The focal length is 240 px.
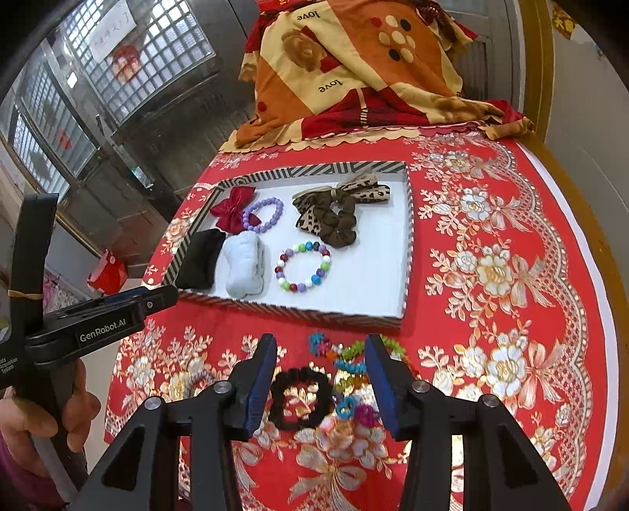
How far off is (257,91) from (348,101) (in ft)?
0.779

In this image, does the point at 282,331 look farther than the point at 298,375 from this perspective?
Yes

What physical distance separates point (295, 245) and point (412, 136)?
32.5 cm

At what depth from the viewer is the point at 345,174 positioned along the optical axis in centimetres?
33.8

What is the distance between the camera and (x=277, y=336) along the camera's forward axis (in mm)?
256

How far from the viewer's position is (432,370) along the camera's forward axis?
0.638 feet

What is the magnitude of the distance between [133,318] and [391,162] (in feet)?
1.105

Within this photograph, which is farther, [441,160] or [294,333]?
[441,160]

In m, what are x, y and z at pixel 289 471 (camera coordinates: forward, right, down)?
(0.177, -0.026, 0.185)

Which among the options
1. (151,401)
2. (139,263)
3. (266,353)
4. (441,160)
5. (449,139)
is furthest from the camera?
(139,263)

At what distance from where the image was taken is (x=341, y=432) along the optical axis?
18.9cm

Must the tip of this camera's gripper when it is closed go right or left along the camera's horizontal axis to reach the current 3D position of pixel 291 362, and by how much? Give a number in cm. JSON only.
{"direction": "left", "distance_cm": 2.7}

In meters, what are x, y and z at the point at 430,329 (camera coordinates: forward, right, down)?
(0.215, 0.110, 0.050)

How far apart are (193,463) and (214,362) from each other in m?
0.241

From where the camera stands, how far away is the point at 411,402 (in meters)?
0.071

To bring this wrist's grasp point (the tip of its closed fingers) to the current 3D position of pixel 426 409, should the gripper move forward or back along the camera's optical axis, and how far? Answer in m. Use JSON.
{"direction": "back", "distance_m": 0.065}

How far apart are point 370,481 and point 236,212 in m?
0.395

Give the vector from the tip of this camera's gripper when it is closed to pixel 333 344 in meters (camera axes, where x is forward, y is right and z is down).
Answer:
(0.106, 0.015, 0.029)

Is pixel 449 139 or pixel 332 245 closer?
pixel 332 245

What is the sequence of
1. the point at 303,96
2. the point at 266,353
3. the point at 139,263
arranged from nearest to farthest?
the point at 266,353 → the point at 303,96 → the point at 139,263

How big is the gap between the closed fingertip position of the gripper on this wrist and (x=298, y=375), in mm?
110

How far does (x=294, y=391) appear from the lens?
8.68 inches

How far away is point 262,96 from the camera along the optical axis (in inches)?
18.57

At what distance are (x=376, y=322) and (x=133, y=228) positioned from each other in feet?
5.831

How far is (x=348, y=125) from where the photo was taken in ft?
1.434

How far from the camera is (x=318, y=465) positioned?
0.176 metres

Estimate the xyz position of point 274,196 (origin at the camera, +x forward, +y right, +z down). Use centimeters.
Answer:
(38.0, -7.0, -13.5)
